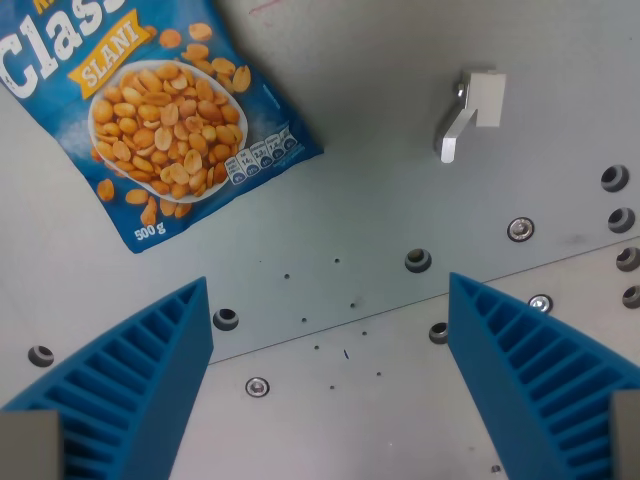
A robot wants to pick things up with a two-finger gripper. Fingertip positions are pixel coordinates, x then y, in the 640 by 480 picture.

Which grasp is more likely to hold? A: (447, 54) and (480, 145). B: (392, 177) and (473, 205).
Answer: A

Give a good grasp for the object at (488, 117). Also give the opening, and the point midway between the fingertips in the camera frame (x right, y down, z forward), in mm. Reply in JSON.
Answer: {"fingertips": [[432, 104], [506, 127]], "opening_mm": 48, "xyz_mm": [88, -78, 365]}

